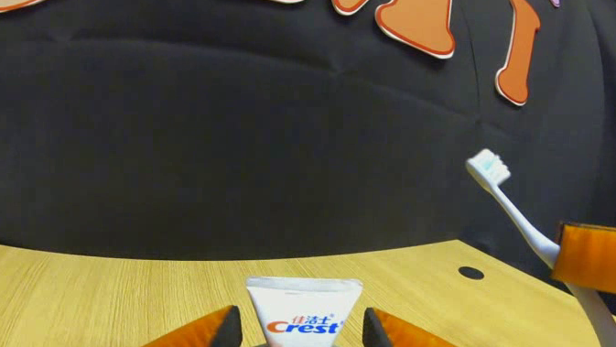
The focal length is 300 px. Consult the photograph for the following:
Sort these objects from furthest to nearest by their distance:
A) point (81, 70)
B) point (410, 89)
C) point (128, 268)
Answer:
1. point (410, 89)
2. point (128, 268)
3. point (81, 70)

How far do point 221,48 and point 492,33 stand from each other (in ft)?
1.633

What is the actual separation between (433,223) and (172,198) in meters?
0.478

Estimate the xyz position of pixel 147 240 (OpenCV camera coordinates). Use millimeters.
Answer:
(-218, 101, 347)

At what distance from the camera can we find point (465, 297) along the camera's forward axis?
15.21 inches

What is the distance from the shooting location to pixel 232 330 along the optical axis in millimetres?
120

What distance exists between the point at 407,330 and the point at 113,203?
1.170 feet

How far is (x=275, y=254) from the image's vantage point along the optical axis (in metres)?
0.433

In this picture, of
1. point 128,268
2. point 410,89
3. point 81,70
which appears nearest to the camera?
point 81,70

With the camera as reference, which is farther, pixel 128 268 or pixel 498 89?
pixel 498 89

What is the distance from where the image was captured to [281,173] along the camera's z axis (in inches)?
15.06

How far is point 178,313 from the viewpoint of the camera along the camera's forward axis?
0.275 metres

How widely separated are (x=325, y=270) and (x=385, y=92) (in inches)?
12.31

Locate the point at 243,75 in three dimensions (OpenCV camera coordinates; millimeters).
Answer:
(-73, -130, 317)

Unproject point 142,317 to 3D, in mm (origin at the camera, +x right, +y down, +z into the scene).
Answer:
(-183, 178, 249)

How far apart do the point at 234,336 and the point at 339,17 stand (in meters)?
0.386

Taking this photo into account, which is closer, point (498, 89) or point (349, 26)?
point (349, 26)

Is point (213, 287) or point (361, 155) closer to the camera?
point (213, 287)

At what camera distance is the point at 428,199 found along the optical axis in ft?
1.672

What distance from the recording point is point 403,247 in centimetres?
54.7

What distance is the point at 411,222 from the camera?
0.518 m

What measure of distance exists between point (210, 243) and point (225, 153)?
0.151 metres

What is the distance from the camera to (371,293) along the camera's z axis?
1.241ft
